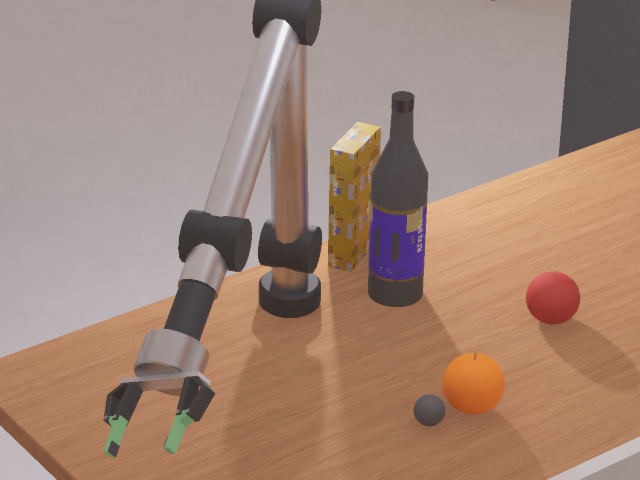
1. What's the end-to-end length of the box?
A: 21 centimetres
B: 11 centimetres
A: 21 centimetres
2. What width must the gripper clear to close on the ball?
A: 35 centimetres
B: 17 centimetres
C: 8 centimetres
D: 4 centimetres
D: 4 centimetres
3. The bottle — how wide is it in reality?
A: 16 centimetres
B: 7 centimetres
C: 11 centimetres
B: 7 centimetres
